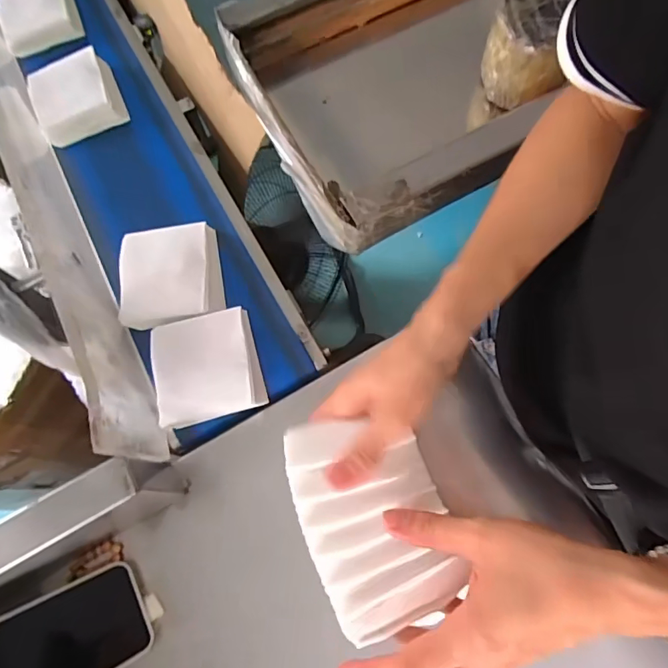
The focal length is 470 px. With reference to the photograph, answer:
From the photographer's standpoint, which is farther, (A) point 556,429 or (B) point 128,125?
(B) point 128,125

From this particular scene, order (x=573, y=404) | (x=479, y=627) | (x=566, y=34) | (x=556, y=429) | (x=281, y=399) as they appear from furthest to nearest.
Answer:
(x=281, y=399), (x=556, y=429), (x=573, y=404), (x=566, y=34), (x=479, y=627)

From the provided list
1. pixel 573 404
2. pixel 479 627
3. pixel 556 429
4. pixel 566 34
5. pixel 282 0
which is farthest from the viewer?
pixel 282 0

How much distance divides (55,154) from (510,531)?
24.14 inches

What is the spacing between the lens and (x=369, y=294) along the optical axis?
4.204ft

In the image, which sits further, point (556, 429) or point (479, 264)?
point (556, 429)

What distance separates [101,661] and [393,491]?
2.436ft

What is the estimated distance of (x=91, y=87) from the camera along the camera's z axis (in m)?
0.551

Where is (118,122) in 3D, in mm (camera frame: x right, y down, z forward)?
(-260, -255, 565)

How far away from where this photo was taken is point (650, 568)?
24.7 centimetres

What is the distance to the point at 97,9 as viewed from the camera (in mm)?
638

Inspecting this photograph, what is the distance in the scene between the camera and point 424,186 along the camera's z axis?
0.416 metres

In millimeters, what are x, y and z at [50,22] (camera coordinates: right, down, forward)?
(-366, -402, 605)

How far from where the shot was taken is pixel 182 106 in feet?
1.973

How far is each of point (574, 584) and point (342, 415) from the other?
17.7 centimetres

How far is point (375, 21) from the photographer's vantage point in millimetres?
550

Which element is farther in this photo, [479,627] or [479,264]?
[479,264]

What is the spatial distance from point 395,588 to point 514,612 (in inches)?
3.30

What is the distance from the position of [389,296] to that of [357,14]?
0.808m

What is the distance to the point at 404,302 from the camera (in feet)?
4.262

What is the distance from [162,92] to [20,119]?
170 mm

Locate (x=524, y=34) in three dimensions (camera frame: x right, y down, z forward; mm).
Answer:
(172, -271, 423)

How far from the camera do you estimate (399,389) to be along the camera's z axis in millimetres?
316
